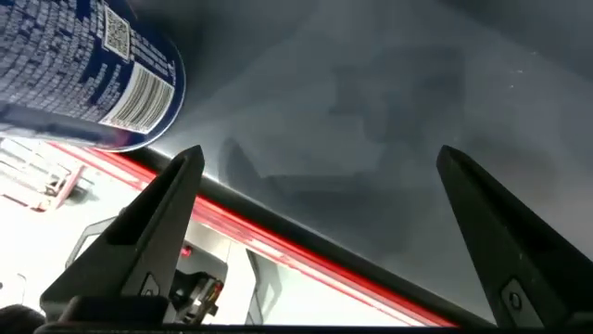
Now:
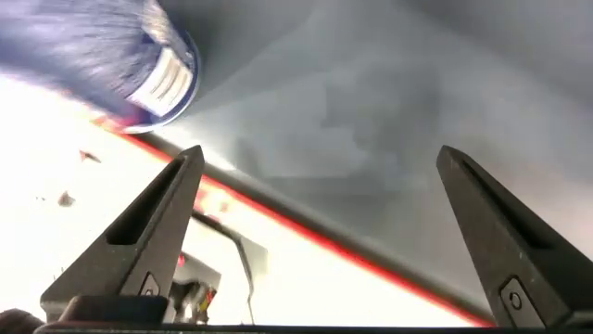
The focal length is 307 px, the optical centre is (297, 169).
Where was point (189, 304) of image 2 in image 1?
[197, 296]
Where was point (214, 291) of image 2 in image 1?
[222, 284]
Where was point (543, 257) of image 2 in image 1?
on the gripper
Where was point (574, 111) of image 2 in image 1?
out of view
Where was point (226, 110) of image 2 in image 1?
[218, 123]
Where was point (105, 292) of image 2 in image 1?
on the gripper
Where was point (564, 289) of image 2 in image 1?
on the gripper
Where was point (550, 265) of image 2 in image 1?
on the gripper
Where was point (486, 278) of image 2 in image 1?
on the gripper
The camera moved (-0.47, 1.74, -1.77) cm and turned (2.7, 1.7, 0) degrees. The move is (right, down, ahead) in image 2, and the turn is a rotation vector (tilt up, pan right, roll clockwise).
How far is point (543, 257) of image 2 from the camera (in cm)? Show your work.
In image 1: it moves with the camera, so can't triangulate
Estimated depth ≈ 7.5 cm
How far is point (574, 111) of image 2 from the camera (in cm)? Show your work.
In image 1: out of view, so can't triangulate
Estimated depth ≈ 19.7 cm
